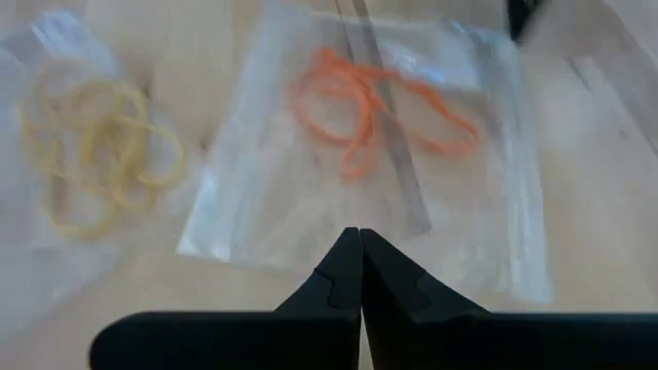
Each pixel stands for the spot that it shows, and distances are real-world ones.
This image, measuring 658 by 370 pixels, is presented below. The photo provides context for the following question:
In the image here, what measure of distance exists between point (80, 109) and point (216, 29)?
0.089m

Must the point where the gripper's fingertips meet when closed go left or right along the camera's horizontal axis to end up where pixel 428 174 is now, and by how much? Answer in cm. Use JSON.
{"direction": "right", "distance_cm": 3.7}

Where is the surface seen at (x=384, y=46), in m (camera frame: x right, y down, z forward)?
(0.032, -0.087, 0.204)

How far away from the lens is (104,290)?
0.133m

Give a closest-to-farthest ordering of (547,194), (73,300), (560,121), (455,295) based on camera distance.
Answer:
(455,295)
(73,300)
(547,194)
(560,121)

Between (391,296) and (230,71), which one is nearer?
(391,296)

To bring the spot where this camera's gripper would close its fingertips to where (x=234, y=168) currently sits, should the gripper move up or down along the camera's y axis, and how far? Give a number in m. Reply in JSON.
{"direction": "up", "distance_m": 0.029}

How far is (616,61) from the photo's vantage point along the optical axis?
0.206m

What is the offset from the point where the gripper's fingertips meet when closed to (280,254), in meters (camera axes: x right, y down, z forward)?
(-0.032, 0.009, 0.033)

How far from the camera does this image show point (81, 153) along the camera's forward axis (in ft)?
0.528

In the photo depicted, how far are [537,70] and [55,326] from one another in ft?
0.895

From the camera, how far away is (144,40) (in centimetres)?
19.9

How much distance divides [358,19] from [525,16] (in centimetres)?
10.1

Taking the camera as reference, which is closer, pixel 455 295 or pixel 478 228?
pixel 455 295

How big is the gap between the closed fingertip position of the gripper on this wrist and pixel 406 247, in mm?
44

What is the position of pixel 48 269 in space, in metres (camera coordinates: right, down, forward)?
(-0.116, 0.034, 0.136)

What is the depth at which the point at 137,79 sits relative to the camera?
0.184 m

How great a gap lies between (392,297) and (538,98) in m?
0.179

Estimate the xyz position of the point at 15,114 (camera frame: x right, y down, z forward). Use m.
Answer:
(-0.163, -0.038, 0.170)

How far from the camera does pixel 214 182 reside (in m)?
0.157

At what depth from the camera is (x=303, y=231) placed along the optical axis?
14.8 cm

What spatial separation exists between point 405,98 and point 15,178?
0.197 m

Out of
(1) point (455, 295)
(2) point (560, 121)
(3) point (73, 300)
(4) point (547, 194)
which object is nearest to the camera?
(1) point (455, 295)

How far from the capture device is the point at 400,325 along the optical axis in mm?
63

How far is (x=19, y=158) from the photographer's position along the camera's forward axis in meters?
0.158

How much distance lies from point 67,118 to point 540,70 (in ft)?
0.877

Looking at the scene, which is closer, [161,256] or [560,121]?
[161,256]
